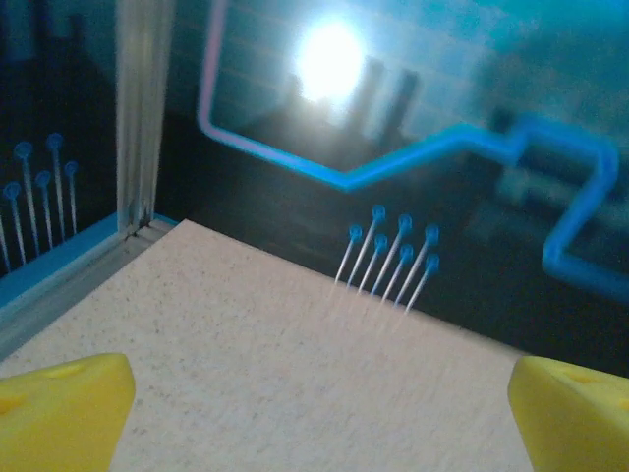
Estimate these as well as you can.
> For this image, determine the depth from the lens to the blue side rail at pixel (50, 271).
Depth: 45.4 centimeters.
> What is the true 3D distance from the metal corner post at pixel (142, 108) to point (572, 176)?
roughly 52.4 centimeters
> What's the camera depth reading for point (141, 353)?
Roughly 37.6 centimeters from the viewpoint.
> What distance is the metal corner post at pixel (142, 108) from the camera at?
I'd estimate 49.2 centimeters.
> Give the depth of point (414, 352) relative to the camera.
48.3 centimeters from the camera.
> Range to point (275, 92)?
About 46.6 centimeters from the camera.
